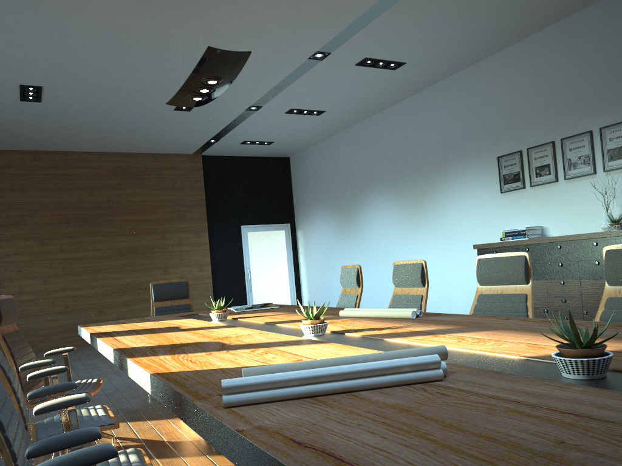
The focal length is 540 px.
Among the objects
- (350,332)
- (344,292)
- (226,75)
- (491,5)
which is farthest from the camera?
(491,5)

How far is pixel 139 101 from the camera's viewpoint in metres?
7.74

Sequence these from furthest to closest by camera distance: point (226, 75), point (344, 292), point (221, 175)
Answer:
point (221, 175)
point (344, 292)
point (226, 75)

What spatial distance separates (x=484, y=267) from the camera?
3.55m

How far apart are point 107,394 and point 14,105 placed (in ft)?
14.8

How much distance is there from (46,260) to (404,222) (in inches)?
258

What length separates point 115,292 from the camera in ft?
34.4

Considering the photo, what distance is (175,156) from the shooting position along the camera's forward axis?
11.2 metres

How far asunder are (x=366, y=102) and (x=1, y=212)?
6.74 m

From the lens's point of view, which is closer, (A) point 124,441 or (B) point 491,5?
(A) point 124,441

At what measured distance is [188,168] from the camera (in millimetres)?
11289

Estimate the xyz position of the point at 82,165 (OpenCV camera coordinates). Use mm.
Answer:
(-4376, -1776, 10323)

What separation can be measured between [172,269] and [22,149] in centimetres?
350

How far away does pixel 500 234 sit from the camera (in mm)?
7163

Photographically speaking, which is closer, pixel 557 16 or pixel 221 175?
pixel 557 16

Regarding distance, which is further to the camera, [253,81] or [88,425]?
[253,81]

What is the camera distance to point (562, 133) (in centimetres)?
625

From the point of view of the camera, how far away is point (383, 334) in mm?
2495

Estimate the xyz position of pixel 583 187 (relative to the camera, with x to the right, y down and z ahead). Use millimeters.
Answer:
(3074, -791, 6072)

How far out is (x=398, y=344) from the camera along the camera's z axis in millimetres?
2185

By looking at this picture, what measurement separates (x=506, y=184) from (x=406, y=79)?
7.01ft

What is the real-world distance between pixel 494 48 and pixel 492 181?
1686mm

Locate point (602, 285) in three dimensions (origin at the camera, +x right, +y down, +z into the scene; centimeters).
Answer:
(280, 27, 517)
